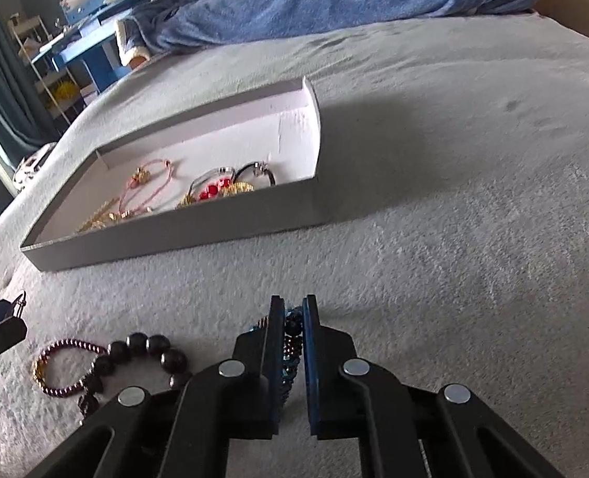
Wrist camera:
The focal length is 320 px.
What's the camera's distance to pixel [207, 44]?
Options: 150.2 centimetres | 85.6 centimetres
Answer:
85.6 centimetres
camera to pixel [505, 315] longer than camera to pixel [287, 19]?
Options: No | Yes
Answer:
No
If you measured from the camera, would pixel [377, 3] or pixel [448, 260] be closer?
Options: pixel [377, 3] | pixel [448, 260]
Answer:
pixel [448, 260]
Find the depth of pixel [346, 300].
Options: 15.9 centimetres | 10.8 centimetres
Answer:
15.9 centimetres
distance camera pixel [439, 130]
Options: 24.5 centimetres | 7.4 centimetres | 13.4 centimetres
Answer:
24.5 centimetres
